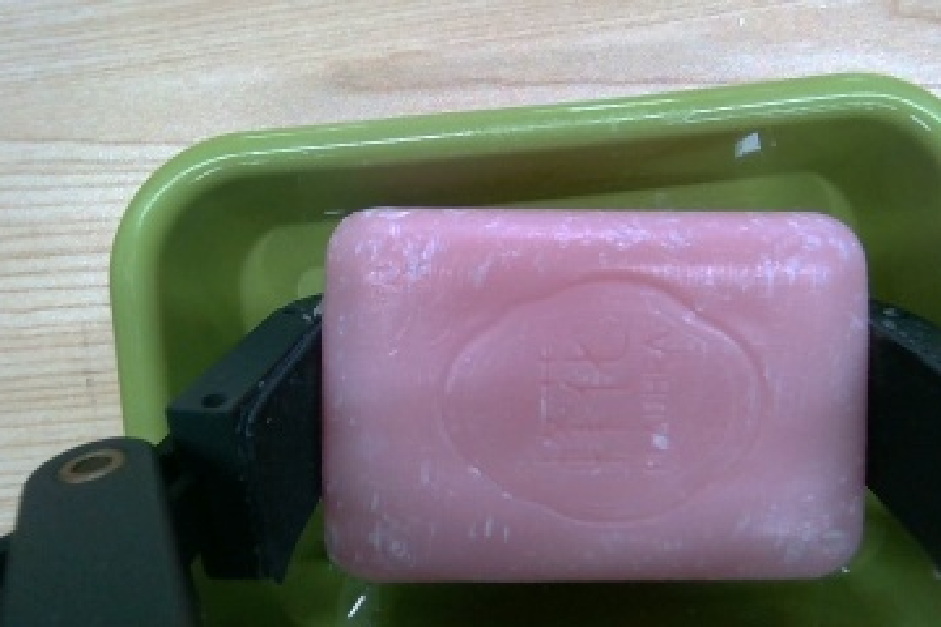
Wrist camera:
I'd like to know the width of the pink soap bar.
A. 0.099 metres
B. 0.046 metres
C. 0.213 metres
B
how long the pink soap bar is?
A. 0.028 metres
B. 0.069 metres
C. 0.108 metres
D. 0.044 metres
B
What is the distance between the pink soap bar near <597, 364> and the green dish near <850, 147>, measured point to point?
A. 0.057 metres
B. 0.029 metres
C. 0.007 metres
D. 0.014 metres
A
